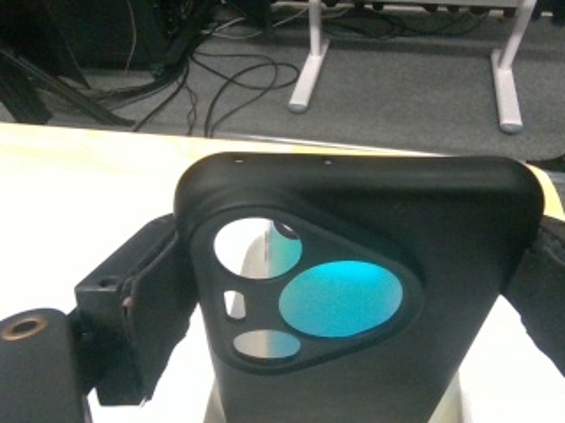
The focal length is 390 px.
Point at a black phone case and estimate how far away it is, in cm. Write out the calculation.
Pixel: (354, 291)
Edge pixels: (198, 288), (502, 288)
Span in the image = 502 - 198 = 304 px
Physical span ≈ 6.8 cm
Depth = focal length × physical span / span in the image = 390 × 6.8 / 304 = 8.7 cm
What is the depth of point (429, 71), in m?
1.567
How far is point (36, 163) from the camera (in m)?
0.393
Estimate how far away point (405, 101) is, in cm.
145.2
